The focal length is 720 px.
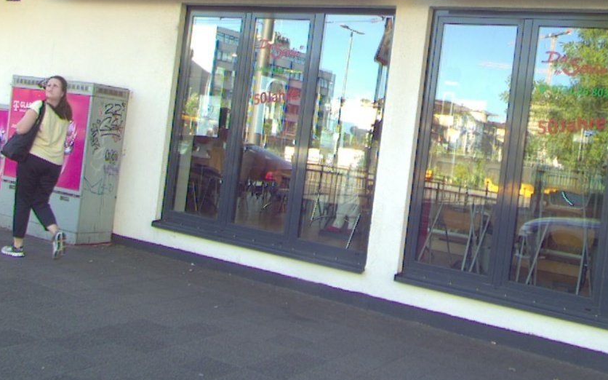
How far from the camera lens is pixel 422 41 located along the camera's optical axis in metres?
6.33

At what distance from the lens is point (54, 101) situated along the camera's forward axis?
706 cm

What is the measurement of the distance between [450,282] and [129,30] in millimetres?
4705

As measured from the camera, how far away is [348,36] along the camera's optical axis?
1473 cm

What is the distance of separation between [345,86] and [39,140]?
7606mm

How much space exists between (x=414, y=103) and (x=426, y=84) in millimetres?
195

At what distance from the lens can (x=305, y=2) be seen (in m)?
7.03

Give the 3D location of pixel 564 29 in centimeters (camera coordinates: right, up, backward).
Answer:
(215, 127, -571)

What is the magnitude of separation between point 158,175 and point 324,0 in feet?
8.87

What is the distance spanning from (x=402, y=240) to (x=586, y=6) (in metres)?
2.46

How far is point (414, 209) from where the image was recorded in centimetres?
634

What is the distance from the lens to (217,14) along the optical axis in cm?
771

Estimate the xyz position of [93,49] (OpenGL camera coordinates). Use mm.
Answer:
(-2495, 1624, -8744)

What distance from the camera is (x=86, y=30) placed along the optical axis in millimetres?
8821

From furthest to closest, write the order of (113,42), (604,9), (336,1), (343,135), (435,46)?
(343,135)
(113,42)
(336,1)
(435,46)
(604,9)

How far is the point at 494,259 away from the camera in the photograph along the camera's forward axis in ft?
22.4

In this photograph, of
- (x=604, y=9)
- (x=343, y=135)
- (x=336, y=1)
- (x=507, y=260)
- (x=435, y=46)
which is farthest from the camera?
(x=343, y=135)

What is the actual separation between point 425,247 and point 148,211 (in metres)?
3.25

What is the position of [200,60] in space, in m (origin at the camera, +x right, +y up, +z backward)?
(-1.16, 1.43, -8.27)

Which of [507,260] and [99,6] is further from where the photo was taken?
[99,6]

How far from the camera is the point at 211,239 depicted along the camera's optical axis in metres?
7.60

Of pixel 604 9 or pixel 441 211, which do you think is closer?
pixel 604 9

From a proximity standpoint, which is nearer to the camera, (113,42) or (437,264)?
(437,264)
